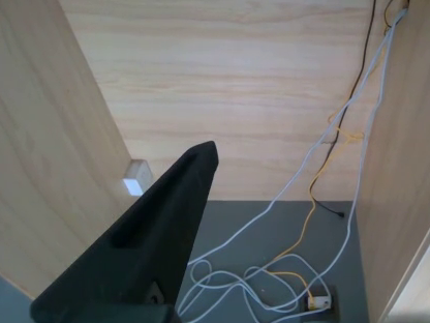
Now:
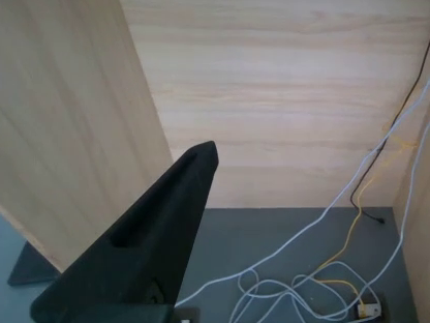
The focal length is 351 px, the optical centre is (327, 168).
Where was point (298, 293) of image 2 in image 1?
[249, 284]
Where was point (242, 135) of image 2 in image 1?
[193, 125]
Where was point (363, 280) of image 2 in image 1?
[315, 272]
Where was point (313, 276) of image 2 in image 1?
[266, 268]
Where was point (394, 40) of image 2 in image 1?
[333, 31]
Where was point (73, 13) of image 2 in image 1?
out of view
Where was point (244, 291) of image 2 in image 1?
[195, 281]
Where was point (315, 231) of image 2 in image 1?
[273, 224]
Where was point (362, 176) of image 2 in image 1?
[319, 169]
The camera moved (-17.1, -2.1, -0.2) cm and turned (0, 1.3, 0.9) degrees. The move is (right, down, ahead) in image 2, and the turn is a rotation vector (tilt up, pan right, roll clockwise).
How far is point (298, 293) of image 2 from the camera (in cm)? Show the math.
In image 1: (249, 284)
Lens distortion: small
Corrected for the turn = (249, 284) rotated by (0, -1.3, -0.9) degrees = (242, 286)
Disparity in x = 242 - 298 = -56 px
Pixels from centre = 242 - 327 = -85 px
Depth = (focal length * move right - pixels from centre * move ahead) / disparity = (351 * (-17.1) - (-85) * (-0.2)) / (-56) = (-6002.1 - 17) / (-56) = -6019.1 / (-56) = 107.5 cm
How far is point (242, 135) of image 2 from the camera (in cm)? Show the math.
In image 1: (193, 125)
Lens distortion: small
Corrected for the turn = (193, 125) rotated by (0, -1.3, -0.9) degrees = (183, 127)
Disparity in x = 183 - 242 = -59 px
Pixels from centre = 183 - 327 = -144 px
Depth = (focal length * move right - pixels from centre * move ahead) / disparity = (351 * (-17.1) - (-144) * (-0.2)) / (-59) = (-6002.1 - 28.8) / (-59) = -6030.9 / (-59) = 102.2 cm
